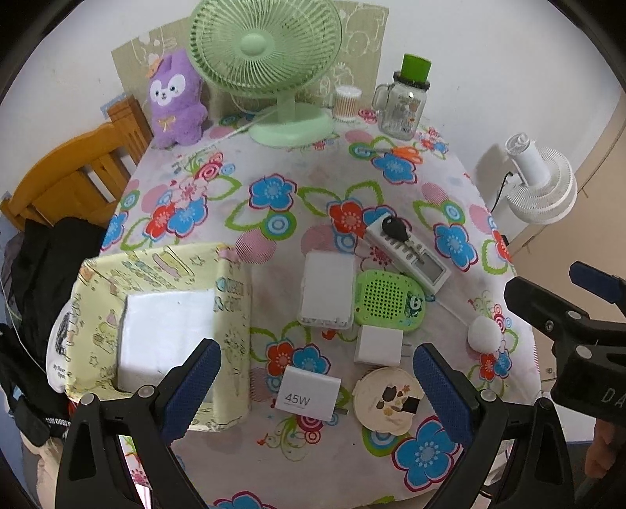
Q: The remote at (407, 252) is how far from the camera? Answer in a sentence.
A: The remote at (407, 252) lies at roughly 11.2 inches from the camera.
Q: What depth does the camera see the green speaker at (389, 301) at? Answer in a sentence.
A: The distance between the camera and the green speaker at (389, 301) comes out to 10.7 inches.
Q: which is nearer, pixel (318, 299) or the black key at (395, 230)
Answer in a sentence.
A: Comparing how far pixel (318, 299) and the black key at (395, 230) are from the camera, the nearer is pixel (318, 299).
Q: At what distance from the camera does the purple plush at (176, 101) appear? Answer in a sentence.
A: Relative to the camera, the purple plush at (176, 101) sits at a depth of 12.6 inches.
Q: distance from camera to the yellow storage box at (231, 297)? Answer in a sentence.
A: The z-distance from the camera to the yellow storage box at (231, 297) is 7.5 inches.
Q: depth from camera for the white plug cube at (379, 345)
Answer in a sentence.
A: Measured from the camera, the white plug cube at (379, 345) is 9.2 inches away.
Q: Find the depth of the round cream disc at (388, 399). Answer in a sentence.
A: The round cream disc at (388, 399) appears at a camera distance of 8.7 inches.
Q: Depth to the white box at (328, 289), please. Answer in a sentence.
A: The estimated depth of the white box at (328, 289) from the camera is 9.9 inches.
